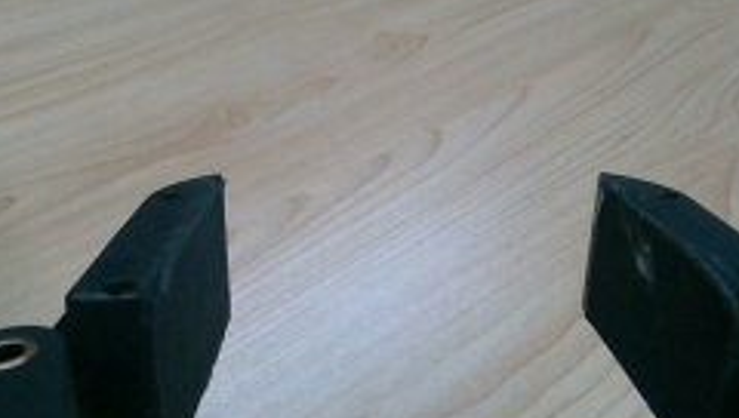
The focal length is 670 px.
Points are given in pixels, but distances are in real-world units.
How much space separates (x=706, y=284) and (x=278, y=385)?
7.25 inches

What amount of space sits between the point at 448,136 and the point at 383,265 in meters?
0.086

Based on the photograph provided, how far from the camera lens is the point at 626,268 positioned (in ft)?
0.301

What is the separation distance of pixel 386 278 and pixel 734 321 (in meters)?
0.204

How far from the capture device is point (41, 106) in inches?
11.87

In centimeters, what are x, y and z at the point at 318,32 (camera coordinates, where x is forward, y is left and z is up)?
(36.5, 2.8, 9.8)

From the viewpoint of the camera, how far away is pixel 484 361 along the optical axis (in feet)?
0.835

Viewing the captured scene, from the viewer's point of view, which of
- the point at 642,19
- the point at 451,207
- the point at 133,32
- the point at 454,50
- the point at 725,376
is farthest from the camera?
the point at 642,19

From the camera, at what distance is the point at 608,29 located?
0.407 metres

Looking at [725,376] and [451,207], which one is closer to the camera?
[725,376]

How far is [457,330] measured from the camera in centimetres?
26.1

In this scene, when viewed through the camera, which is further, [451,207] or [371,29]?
[371,29]

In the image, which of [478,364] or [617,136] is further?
[617,136]

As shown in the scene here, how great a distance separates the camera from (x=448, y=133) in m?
0.329

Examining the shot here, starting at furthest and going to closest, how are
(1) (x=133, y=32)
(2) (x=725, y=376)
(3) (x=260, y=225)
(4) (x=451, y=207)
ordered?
(1) (x=133, y=32), (4) (x=451, y=207), (3) (x=260, y=225), (2) (x=725, y=376)

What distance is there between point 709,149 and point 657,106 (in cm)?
3.6

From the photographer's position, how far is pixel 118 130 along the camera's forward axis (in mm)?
299

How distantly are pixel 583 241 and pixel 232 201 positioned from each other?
0.154 metres

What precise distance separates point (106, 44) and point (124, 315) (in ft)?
0.995

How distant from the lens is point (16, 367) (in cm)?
6.4

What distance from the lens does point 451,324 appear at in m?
0.262

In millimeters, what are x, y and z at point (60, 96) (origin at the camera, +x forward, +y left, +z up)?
(307, 146, 53)

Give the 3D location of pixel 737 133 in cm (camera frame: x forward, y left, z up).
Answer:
(36.1, -19.6, 4.0)
